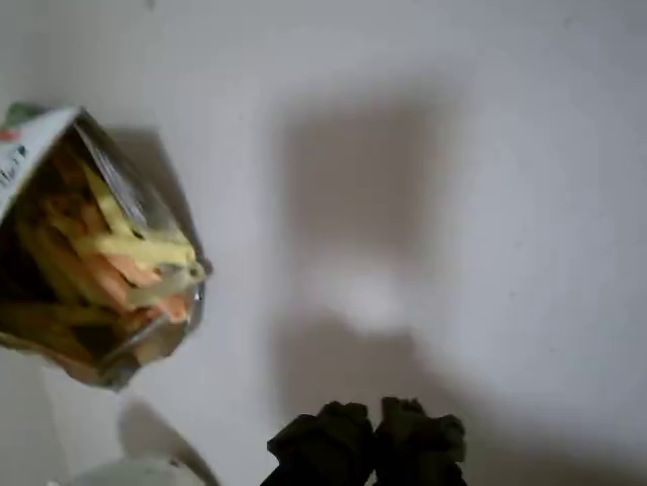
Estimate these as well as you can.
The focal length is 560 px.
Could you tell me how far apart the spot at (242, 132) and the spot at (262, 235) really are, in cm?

about 3.5 centimetres

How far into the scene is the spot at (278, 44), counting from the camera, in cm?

about 15.4 centimetres

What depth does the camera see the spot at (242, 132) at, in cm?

about 17.3 centimetres

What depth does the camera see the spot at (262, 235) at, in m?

about 0.182 metres

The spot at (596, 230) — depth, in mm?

about 116 millimetres

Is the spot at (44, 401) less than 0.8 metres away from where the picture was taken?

yes

